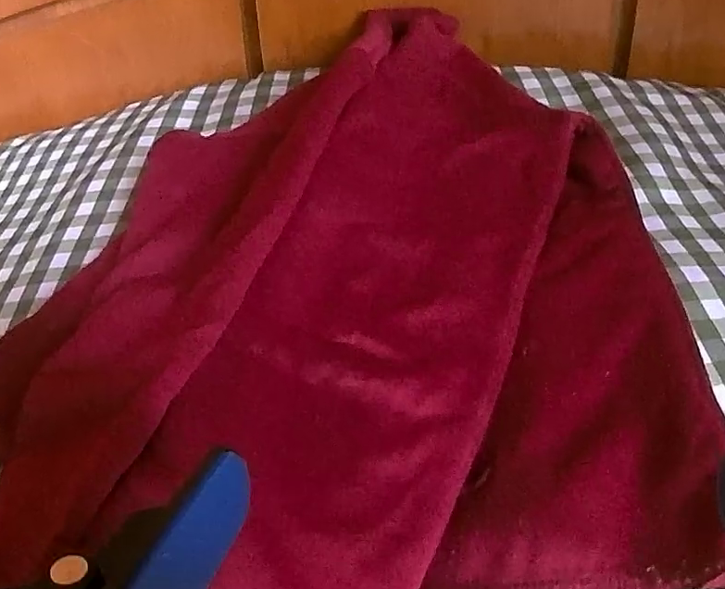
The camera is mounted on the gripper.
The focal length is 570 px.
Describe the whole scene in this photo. A dark red, fuzzy piece of fabric that looks like a garment is spread over a green and white checked cloth. Behind it is a panelled surface of orange-brown wood. Part of a blue and black gripper shows at the lower left.
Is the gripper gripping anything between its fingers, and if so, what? Nothing that can be seen
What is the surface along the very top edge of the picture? Orange-brown wooden panels
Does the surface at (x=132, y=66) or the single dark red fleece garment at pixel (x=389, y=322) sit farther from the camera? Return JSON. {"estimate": "surface at (x=132, y=66)"}
